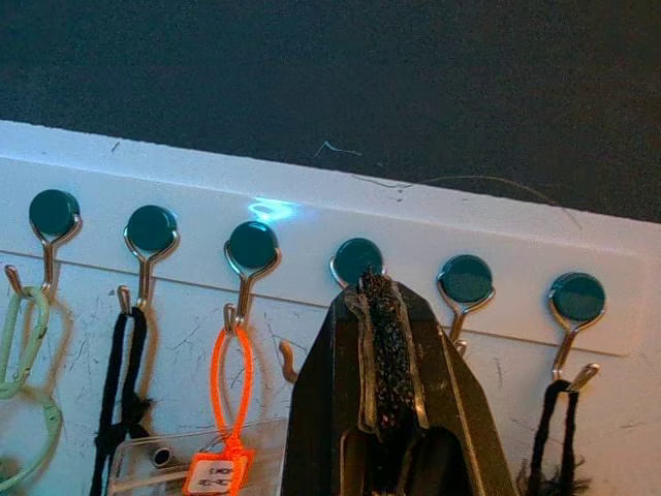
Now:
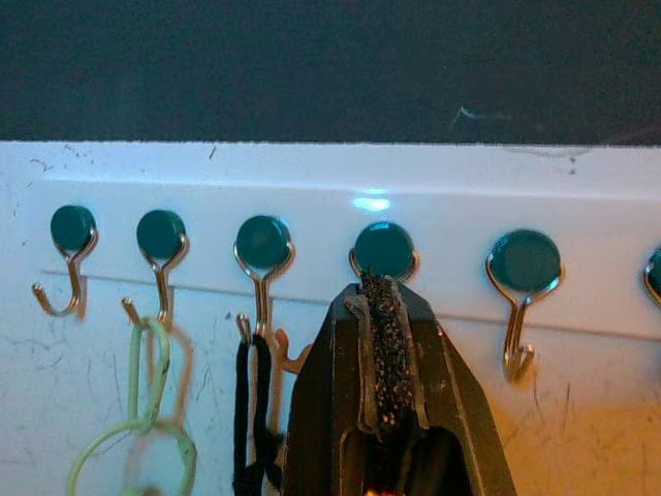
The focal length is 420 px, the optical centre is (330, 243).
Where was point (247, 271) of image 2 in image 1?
[134, 252]
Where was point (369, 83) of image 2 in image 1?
[257, 110]
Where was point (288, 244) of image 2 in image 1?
[174, 232]
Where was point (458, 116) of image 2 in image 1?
[322, 147]
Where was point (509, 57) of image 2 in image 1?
[362, 109]
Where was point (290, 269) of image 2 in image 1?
[173, 253]
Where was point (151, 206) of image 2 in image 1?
[47, 185]
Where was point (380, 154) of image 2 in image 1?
[259, 168]
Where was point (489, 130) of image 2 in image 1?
[342, 161]
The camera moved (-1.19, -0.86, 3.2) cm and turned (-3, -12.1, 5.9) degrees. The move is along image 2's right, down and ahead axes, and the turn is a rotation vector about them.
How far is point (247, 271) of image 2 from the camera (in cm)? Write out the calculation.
Same point in image 1: (134, 252)
Lens distortion: small
With the camera's turn undone = (134, 252) rotated by (3, 12.1, -5.9) degrees = (234, 244)
Disparity in y = 244 - 271 = -27 px
Pixels from centre = 244 - 243 = 1 px
Depth = (focal length * move down - pixels from centre * move ahead) / disparity = (420 * (-0.86) - 1 * 3.2) / (-27) = (-361.2 - 3.2) / (-27) = -364.4 / (-27) = 13.5 cm
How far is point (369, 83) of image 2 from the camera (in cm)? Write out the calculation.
Same point in image 1: (257, 110)
Lens distortion: small
With the camera's turn undone = (257, 110) rotated by (3, 12.1, -5.9) degrees = (331, 92)
Disparity in x = 331 - 369 = -38 px
Pixels from centre = 331 - 330 = 1 px
Depth = (focal length * move right - pixels from centre * move ahead) / disparity = (420 * (-1.19) - 1 * 3.2) / (-38) = (-499.8 - 3.2) / (-38) = -503 / (-38) = 13.2 cm
